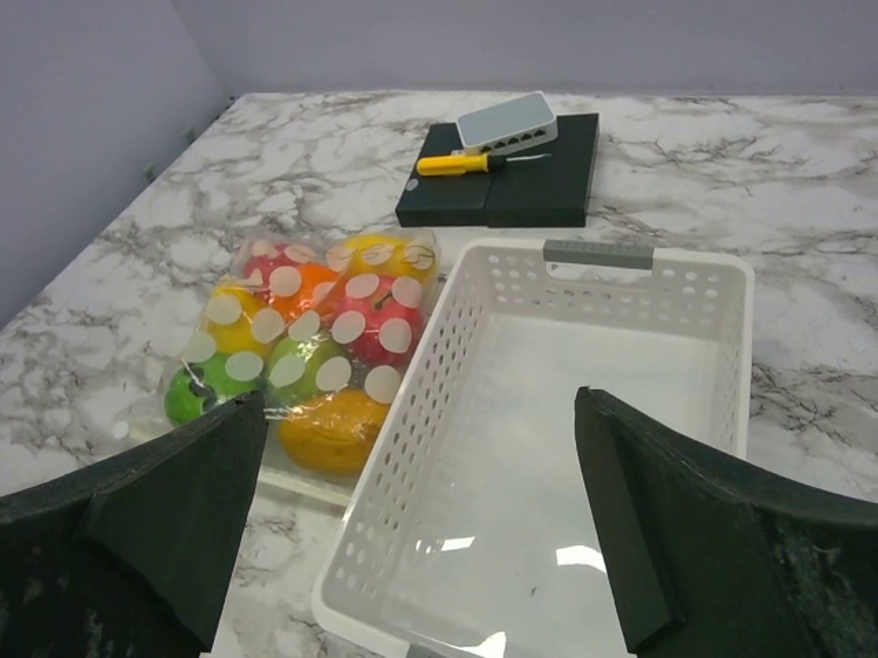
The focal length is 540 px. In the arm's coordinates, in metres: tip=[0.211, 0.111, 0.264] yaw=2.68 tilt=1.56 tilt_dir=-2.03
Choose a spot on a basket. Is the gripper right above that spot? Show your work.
Basket: pixel (464, 554)
Spot straight below the gripper: (533, 608)
Gap right in the picture ≈ -0.044 m
Gap up in the picture ≈ 0.036 m
Picture right, in the arm's axes = (cos(yaw), sin(yaw)) = (cos(2.68), sin(2.68)) = (-0.895, 0.445)
Picture up, in the arm's axes = (-sin(yaw), cos(yaw)) = (-0.445, -0.895)
Move = gap right · picture right + gap up · picture up = -0.044 · (-0.895, 0.445) + 0.036 · (-0.445, -0.895) = (0.023, -0.052) m
Target = tip + move = (0.211, 0.111) + (0.023, -0.052) = (0.234, 0.059) m
Distance to move = √(0.023² + (-0.052)²) = 0.057 m
Lined up (within 0.02 m)? 0.057 ≥ 0.02, so no
